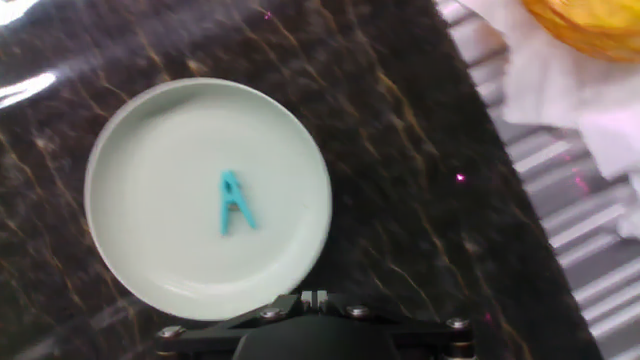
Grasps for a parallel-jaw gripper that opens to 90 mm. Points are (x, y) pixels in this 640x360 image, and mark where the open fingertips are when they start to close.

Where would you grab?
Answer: [[210, 201], [264, 202]]

